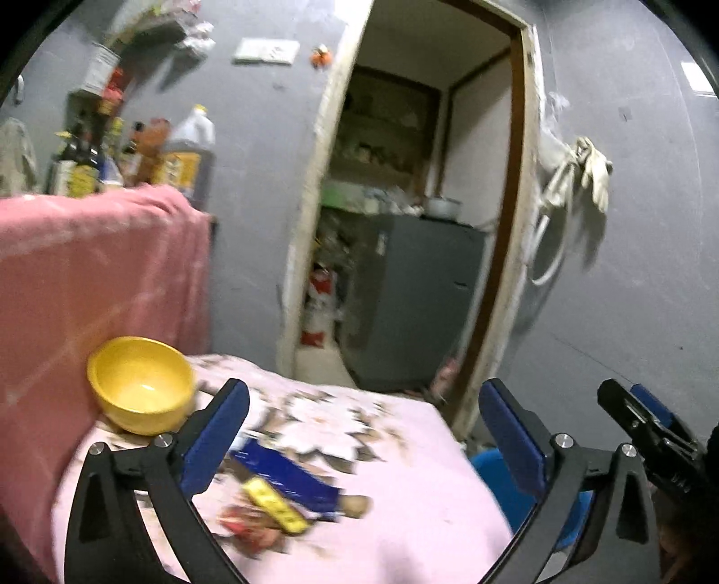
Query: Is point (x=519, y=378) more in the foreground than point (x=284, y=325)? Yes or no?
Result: No
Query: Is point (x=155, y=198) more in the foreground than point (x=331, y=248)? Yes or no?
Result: Yes
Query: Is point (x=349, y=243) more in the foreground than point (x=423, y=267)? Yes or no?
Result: No
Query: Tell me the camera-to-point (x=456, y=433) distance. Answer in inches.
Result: 40.7 inches or so.
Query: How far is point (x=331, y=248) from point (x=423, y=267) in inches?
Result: approx 27.7 inches
